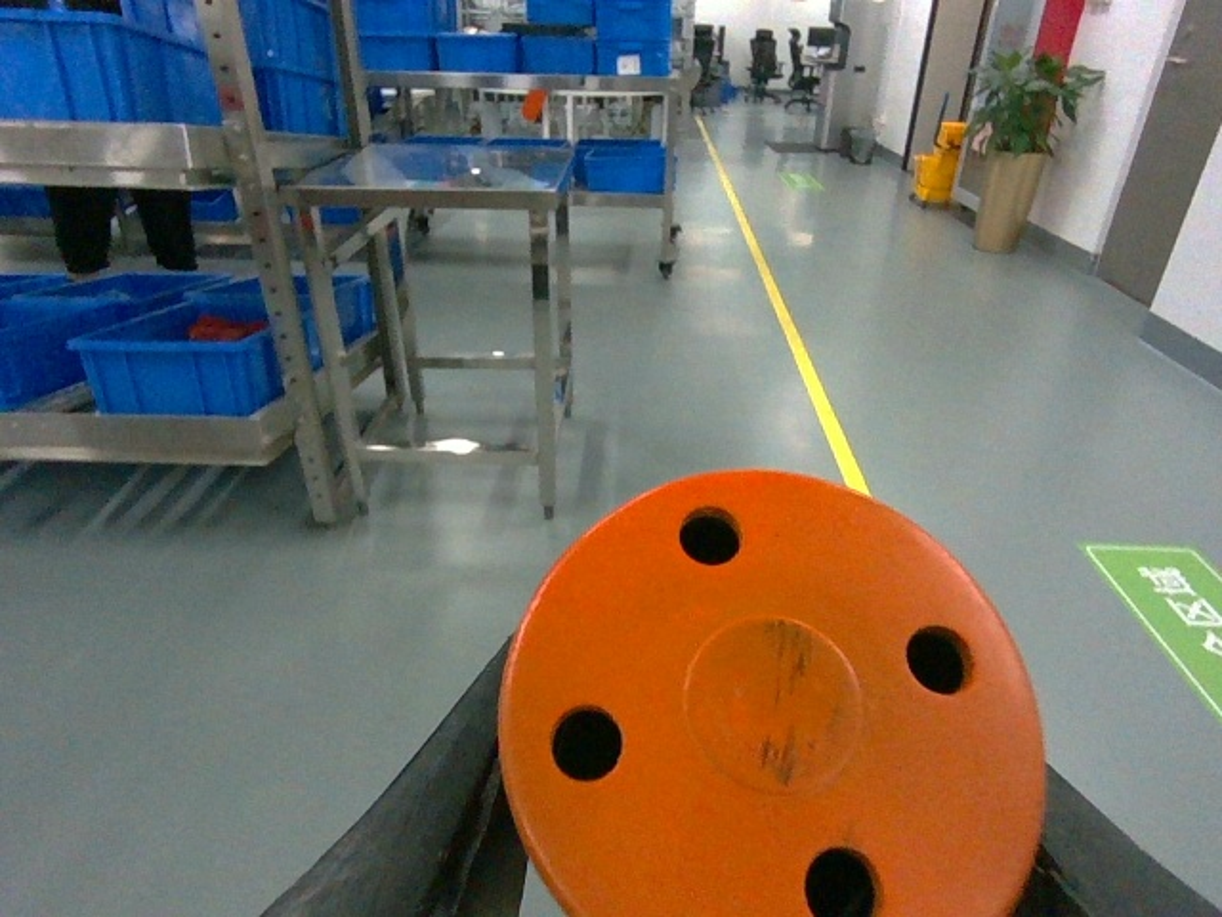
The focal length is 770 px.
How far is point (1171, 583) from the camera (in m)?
1.756
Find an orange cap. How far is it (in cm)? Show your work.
Position in the image: (774, 696)
Edges: (503, 694), (1032, 694)
Apparent size = 1032 - 503 = 529 px
Physical size ~ 4.6 cm
Distance = focal length * physical size / apparent size = 770 * 4.6 / 529 = 6.7 cm
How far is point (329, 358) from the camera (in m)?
1.696
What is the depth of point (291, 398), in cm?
166.2
